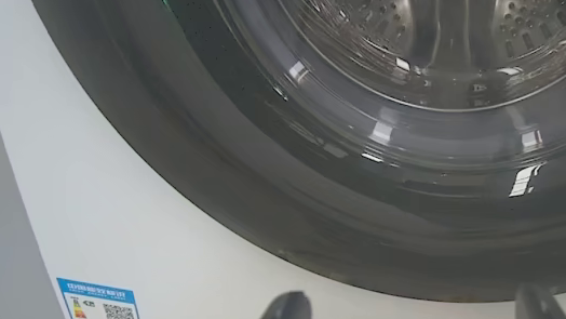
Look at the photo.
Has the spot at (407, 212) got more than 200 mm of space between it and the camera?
yes
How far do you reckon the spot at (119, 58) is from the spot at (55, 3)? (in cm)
4.1 cm
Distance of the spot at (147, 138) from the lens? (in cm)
36.9 cm
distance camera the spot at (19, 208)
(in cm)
79.1 cm
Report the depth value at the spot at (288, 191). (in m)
0.367 m
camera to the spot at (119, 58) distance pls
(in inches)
13.7 in
